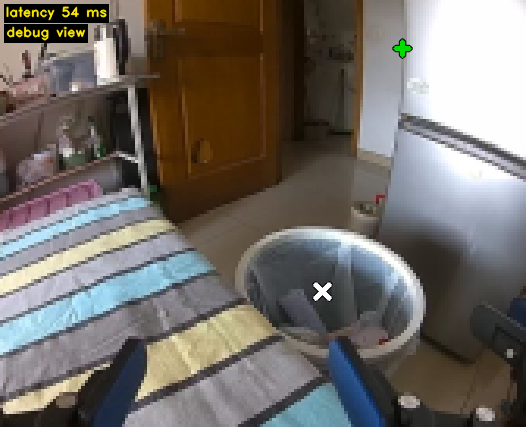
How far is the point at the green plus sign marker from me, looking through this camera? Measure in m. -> 1.945 m
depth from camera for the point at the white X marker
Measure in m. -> 0.469 m
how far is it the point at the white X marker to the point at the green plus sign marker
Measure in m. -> 2.373 m
